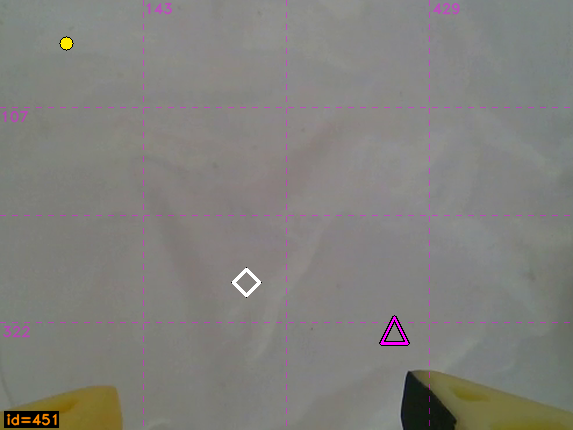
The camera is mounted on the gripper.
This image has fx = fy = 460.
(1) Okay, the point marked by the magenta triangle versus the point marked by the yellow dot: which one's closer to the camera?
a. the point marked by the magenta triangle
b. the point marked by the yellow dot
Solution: b
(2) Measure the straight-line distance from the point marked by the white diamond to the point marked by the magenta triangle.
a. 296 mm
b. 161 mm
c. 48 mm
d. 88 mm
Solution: d
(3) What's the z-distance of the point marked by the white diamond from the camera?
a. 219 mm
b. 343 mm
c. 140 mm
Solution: a
